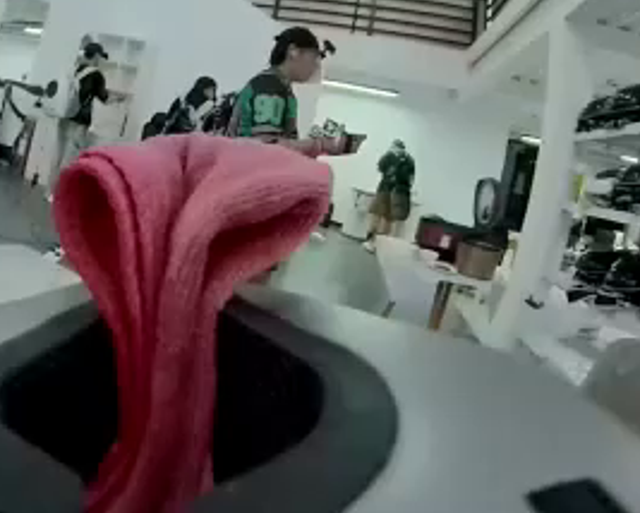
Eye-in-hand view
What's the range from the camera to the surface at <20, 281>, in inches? 22.1 in
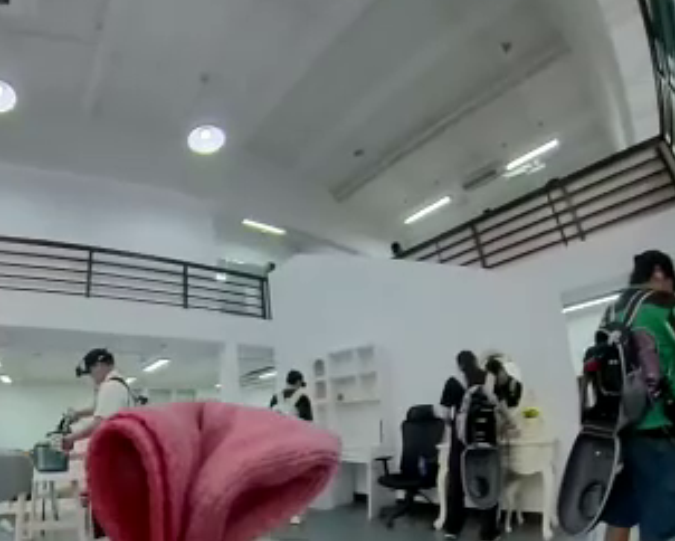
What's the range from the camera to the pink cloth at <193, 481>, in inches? 2.6 in
